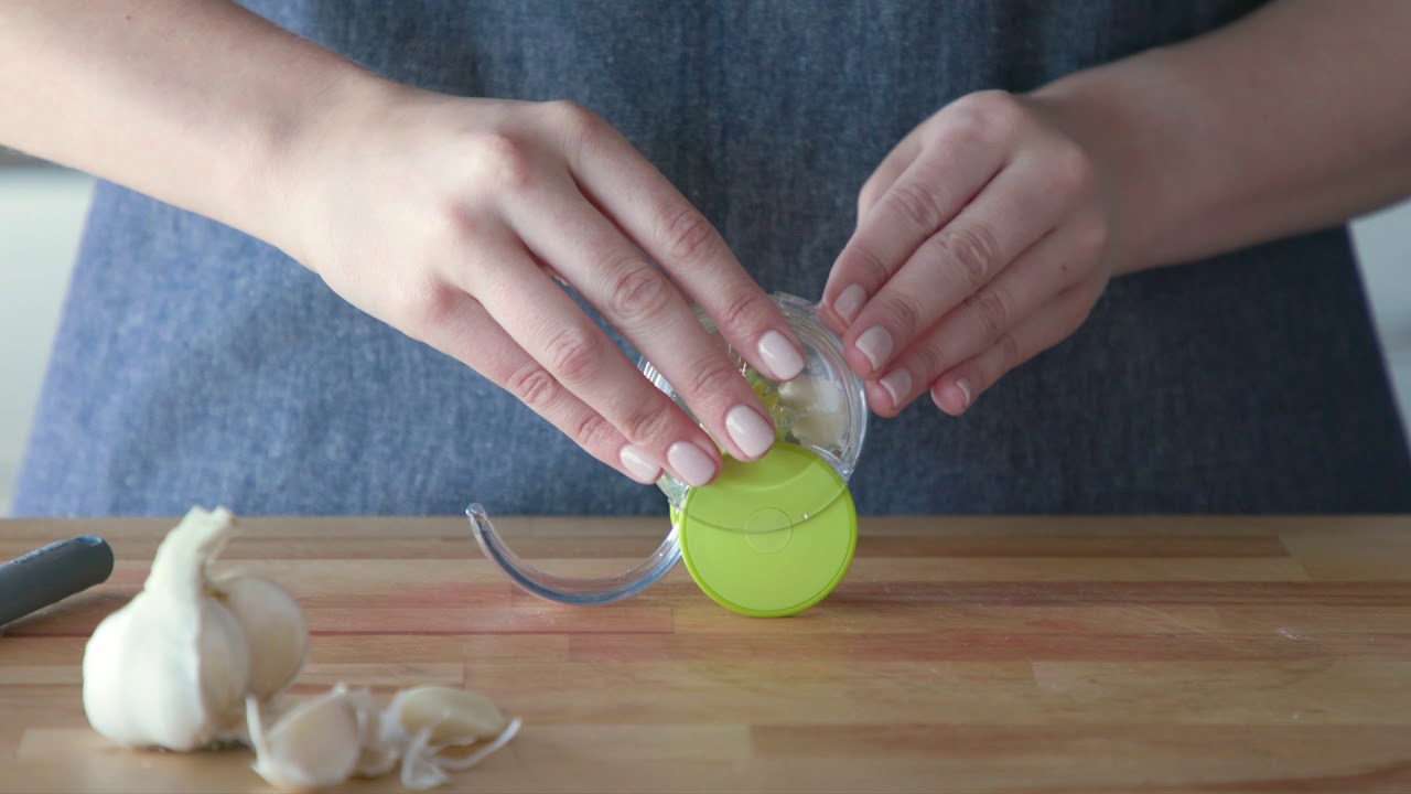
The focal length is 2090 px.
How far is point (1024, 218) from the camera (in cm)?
64.7
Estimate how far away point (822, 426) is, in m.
0.62
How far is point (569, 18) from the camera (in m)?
0.74
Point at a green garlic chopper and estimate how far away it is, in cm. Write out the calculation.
Pixel: (749, 502)
Opposite edges: (573, 603), (866, 411)
Size in pixels = √((866 − 573)² + (603 − 411)²) = 350 px
Actual size ≈ 10.3 cm
Distance = focal length × actual size / size in pixels = 2090 × 10.3 / 350 = 61.5 cm
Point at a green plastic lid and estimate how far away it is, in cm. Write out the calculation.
Pixel: (769, 533)
Opposite edges: (690, 572), (850, 493)
Size in pixels = √((850 − 690)² + (572 − 493)²) = 178 px
Actual size ≈ 5.2 cm
Distance = focal length × actual size / size in pixels = 2090 × 5.2 / 178 = 61.1 cm
